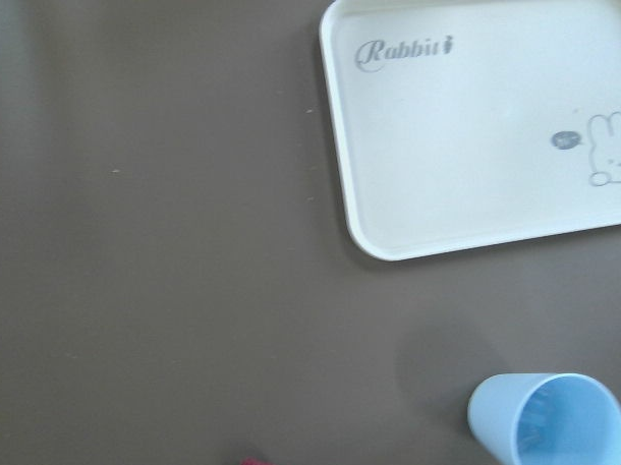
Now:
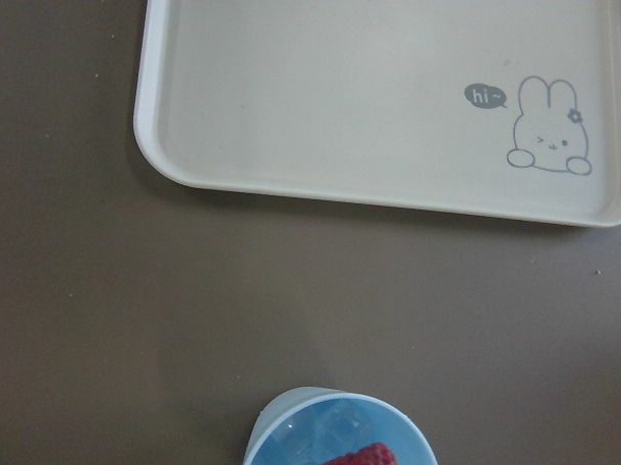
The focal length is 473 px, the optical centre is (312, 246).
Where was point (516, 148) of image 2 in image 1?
[595, 172]
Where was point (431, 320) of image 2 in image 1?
[564, 310]
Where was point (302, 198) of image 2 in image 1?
[460, 247]
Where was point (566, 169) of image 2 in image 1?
out of view
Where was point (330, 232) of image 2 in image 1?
[484, 266]
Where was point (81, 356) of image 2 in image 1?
[352, 387]
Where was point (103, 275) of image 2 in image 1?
[350, 331]
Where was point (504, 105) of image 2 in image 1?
[581, 142]
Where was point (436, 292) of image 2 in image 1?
[563, 290]
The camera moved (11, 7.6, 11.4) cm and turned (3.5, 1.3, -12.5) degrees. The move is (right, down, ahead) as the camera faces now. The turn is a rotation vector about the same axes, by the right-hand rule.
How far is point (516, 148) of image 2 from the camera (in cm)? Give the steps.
Same point in image 1: (595, 172)
Lens distortion: small
Corrected for the turn = (595, 172) rotated by (-3.5, -1.3, 12.5) degrees = (586, 262)
Parallax in y = 262 - 148 = 114 px
Pixels from centre = 262 - 246 = 16 px
Depth = (focal length * move down - pixels from centre * move ahead) / parallax = (473 * 7.6 - 16 * 11.4) / 114 = (3594.8 - 182.4) / 114 = 3412.4 / 114 = 29.9 cm
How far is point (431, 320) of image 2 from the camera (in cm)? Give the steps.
Same point in image 1: (564, 310)
Lens distortion: small
Corrected for the turn = (564, 310) rotated by (-3.5, -1.3, 12.5) degrees = (531, 391)
Parallax in x = 531 - 431 = 100 px
Pixels from centre = 531 - 312 = 219 px
Depth = (focal length * move right - pixels from centre * move ahead) / parallax = (473 * 11 - 219 * 11.4) / 100 = (5203 - 2496.6) / 100 = 2706.4 / 100 = 27.1 cm
